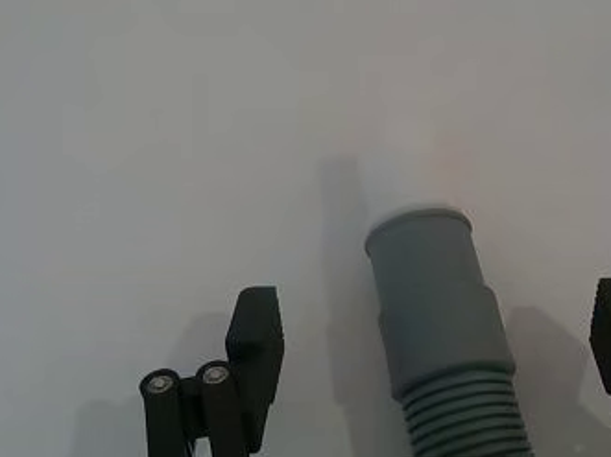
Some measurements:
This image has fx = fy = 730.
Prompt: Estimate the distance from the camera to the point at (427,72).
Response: Around 20.1 centimetres

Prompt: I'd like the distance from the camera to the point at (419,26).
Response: Around 20.9 centimetres

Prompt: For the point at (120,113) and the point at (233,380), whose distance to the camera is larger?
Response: The point at (120,113)

